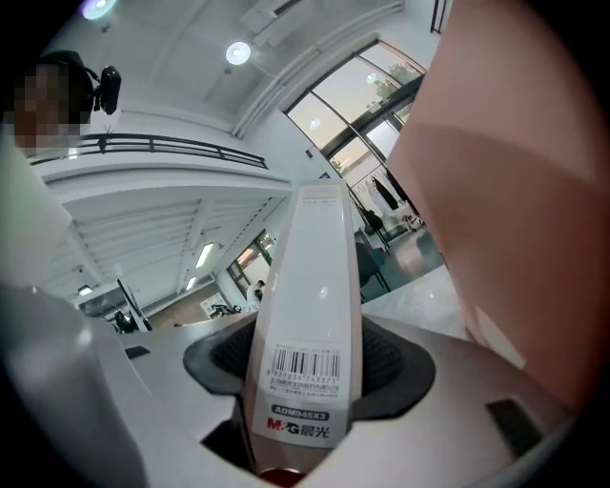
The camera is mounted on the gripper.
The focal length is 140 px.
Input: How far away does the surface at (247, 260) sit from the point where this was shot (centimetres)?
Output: Around 505.0 centimetres.
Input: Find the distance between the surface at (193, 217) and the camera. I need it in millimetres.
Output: 2189 millimetres.
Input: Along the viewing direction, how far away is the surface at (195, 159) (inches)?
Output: Estimated at 57.6 inches.
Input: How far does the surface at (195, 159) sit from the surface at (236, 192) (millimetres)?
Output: My estimate is 780 millimetres.
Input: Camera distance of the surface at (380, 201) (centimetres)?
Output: The surface at (380, 201) sits about 253.4 centimetres away.
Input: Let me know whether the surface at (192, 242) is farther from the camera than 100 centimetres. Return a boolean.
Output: true
